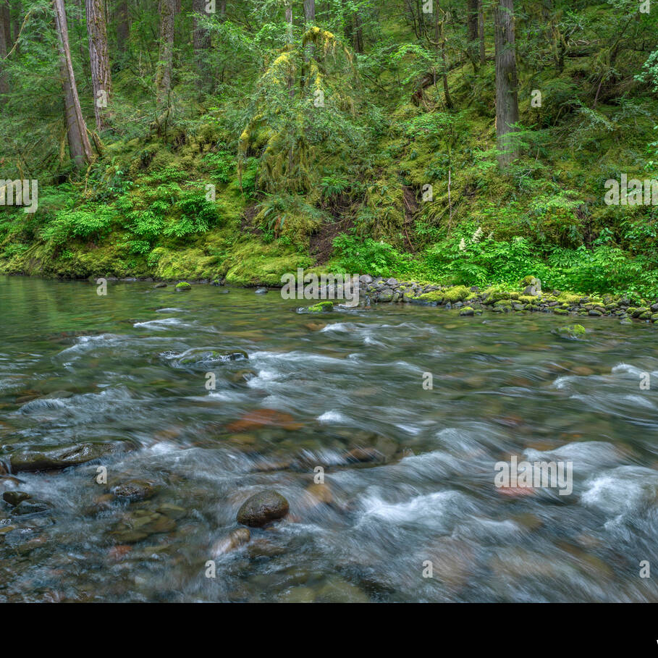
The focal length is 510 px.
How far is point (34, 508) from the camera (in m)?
3.32
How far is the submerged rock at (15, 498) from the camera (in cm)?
335.5
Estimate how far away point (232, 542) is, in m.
3.07
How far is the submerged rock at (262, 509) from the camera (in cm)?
332.6
